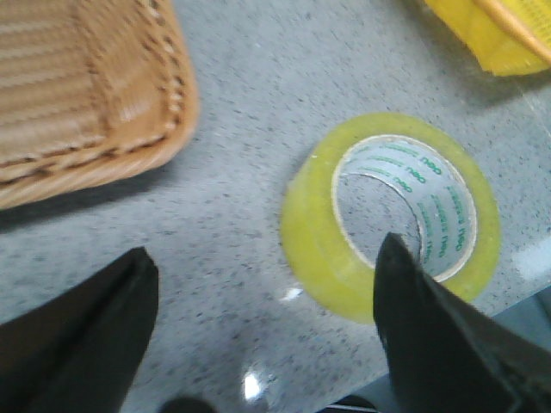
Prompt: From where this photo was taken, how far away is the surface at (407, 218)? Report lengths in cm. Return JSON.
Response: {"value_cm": 27.2}

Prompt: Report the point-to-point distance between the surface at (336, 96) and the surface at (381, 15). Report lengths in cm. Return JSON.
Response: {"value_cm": 9.5}

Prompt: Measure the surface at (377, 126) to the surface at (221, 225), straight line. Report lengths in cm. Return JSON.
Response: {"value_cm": 10.3}

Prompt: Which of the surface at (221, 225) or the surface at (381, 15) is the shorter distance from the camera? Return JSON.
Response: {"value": "surface at (221, 225)"}

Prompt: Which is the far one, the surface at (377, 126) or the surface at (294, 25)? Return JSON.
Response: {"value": "surface at (294, 25)"}

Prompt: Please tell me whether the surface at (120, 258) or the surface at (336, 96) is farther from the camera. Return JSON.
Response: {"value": "surface at (336, 96)"}

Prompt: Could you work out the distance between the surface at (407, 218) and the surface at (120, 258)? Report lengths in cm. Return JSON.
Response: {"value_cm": 21.1}

